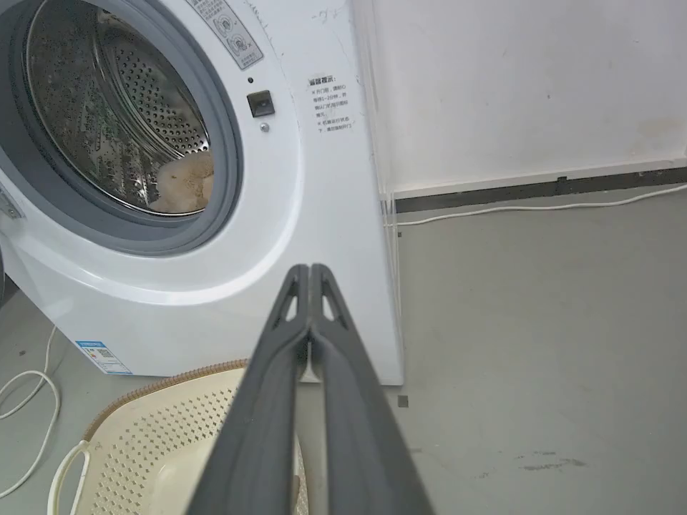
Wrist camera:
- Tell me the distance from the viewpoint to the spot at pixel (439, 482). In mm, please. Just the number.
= 491
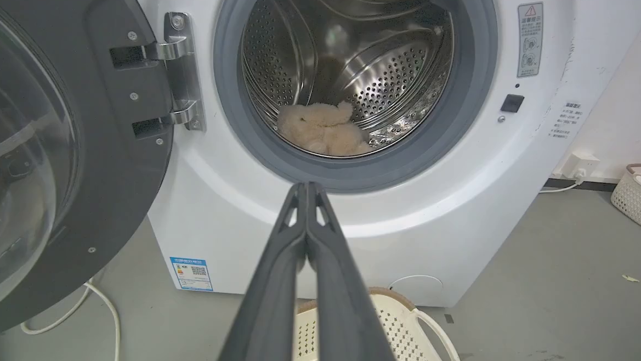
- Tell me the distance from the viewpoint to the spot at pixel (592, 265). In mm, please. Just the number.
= 761
